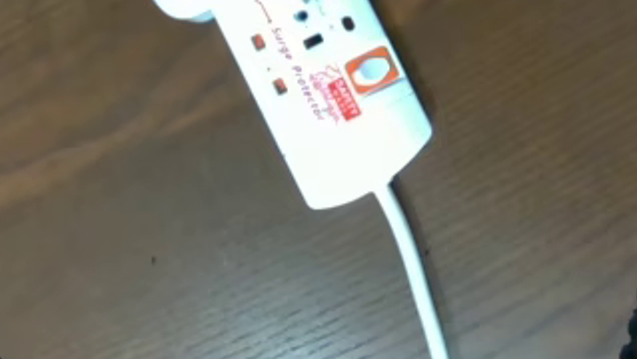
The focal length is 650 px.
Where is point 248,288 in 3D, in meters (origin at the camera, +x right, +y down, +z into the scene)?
(-0.036, 0.054, 0.329)

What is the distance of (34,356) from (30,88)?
0.143 m

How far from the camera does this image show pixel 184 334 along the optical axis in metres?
0.336

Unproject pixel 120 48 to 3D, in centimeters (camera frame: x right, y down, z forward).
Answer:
(-10.1, -6.6, 31.9)

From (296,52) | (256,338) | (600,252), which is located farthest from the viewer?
(256,338)

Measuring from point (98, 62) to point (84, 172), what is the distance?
57mm

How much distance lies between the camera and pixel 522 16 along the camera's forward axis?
299 mm

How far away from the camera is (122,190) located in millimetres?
329

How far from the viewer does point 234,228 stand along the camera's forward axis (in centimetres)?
32.6

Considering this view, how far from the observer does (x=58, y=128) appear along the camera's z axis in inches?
12.91

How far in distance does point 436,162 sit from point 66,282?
200 mm

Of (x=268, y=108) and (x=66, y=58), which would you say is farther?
(x=66, y=58)

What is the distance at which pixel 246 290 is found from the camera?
33.0cm

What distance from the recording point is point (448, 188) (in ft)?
1.028

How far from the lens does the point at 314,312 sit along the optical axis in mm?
328

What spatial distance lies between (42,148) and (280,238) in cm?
13.3

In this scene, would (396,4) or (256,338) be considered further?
(256,338)

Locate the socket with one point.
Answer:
(308, 24)
